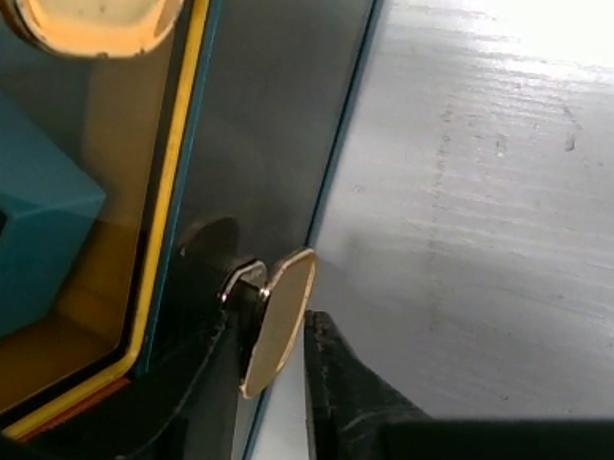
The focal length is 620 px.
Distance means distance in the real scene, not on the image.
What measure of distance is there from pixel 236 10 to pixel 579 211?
10.3 cm

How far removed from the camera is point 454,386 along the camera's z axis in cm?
18.3

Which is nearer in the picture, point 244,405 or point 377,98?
point 377,98

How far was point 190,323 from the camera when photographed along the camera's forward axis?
0.135 metres

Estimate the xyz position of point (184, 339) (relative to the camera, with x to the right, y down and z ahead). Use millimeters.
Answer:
(-27, 24, 135)

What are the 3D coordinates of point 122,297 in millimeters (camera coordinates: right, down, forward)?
(-34, 12, 113)

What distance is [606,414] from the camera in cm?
16.7

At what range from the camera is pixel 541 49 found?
0.157 meters

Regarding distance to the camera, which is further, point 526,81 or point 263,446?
point 263,446

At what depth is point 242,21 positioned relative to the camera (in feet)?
0.359

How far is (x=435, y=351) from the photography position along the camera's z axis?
18.4cm

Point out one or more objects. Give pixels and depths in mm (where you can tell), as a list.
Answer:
- small cream drawer handle (279, 304): 153 mm
- clear drawer (140, 209)

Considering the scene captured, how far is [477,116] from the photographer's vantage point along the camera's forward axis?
0.166m

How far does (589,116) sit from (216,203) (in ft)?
0.314

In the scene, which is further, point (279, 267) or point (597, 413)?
point (597, 413)

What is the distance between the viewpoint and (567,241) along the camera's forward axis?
0.534 feet

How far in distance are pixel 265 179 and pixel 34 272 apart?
2.28 inches
